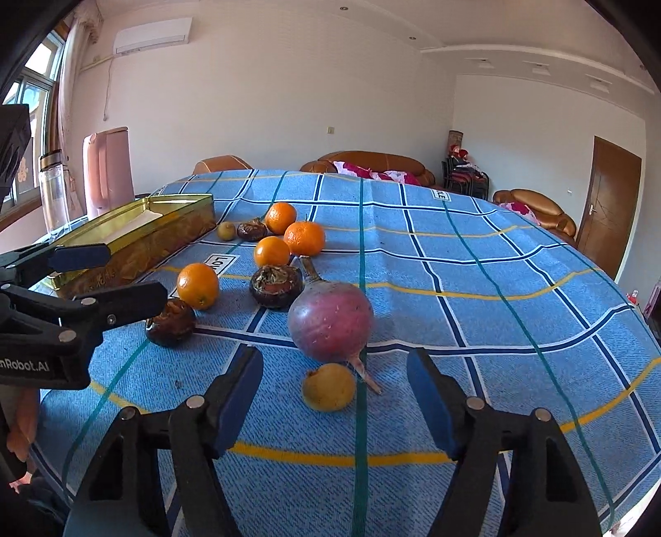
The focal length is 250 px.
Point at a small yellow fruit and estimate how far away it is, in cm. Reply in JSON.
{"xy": [329, 386], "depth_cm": 11.5}
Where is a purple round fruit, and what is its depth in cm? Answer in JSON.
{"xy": [331, 320], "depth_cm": 13.0}
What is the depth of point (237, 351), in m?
0.15
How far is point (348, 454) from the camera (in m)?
0.10
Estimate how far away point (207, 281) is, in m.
0.18
